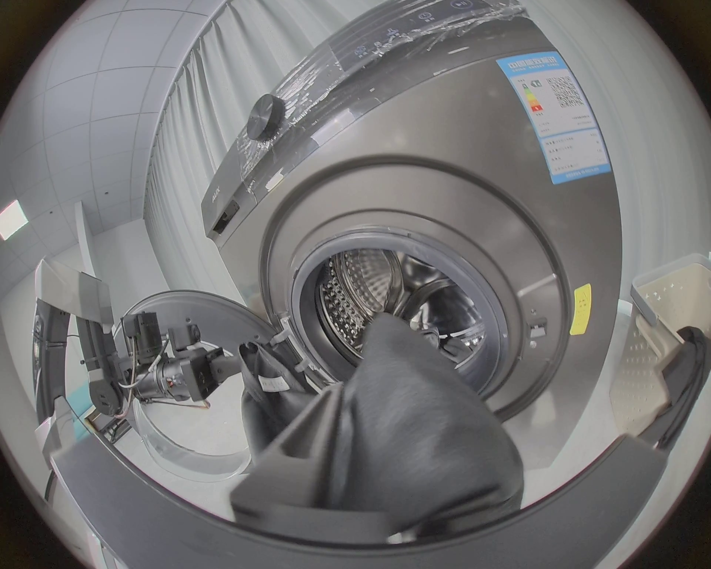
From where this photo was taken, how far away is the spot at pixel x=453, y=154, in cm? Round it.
about 12 centimetres
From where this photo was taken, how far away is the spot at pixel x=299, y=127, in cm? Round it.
about 16 centimetres
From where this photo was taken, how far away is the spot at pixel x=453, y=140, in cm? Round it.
about 12 centimetres
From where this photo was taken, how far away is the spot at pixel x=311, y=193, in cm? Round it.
about 21 centimetres
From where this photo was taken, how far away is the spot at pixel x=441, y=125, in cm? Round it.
about 12 centimetres
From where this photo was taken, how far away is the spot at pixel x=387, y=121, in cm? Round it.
about 13 centimetres
